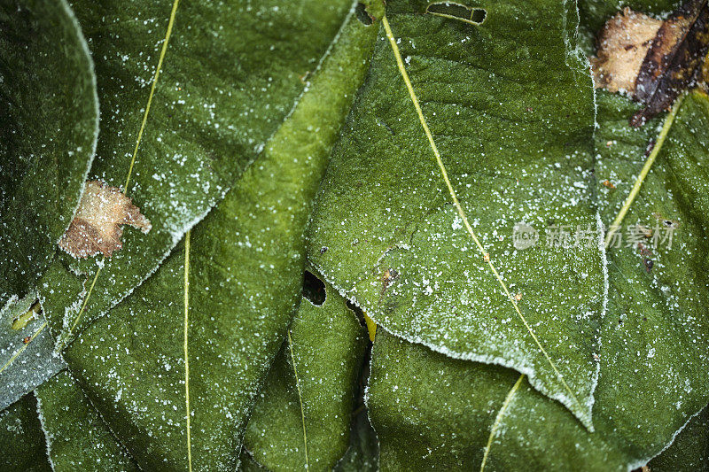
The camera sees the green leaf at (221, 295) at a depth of 14.3 cm.
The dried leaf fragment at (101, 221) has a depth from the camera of 14.1 cm.
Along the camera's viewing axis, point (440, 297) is 14.4 cm out.
